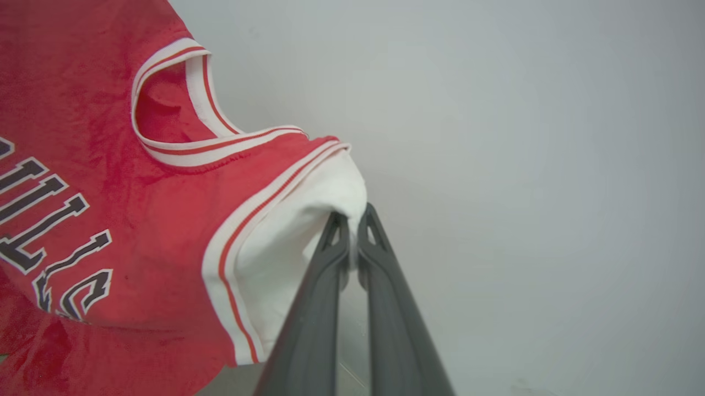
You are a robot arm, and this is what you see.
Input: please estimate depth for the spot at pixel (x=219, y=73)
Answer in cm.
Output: 44.4 centimetres.
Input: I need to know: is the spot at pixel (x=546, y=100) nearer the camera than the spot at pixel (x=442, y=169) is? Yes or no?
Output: Yes.
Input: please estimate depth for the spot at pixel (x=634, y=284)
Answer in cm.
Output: 30.8 centimetres.
